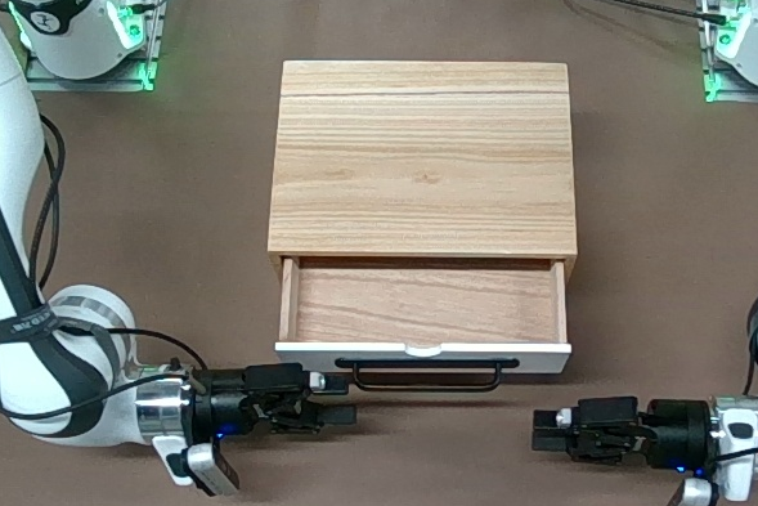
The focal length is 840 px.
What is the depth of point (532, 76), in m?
1.013
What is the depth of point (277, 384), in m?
0.863
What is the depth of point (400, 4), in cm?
130.8
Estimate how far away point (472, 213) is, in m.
0.952
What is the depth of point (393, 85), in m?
1.009
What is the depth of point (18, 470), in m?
1.075
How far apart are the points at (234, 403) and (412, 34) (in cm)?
70.5
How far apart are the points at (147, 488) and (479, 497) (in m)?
0.422
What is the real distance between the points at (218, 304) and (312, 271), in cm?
19.6
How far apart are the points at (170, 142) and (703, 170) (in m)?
0.781
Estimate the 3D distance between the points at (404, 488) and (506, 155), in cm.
42.8
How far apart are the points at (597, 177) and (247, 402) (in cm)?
62.6
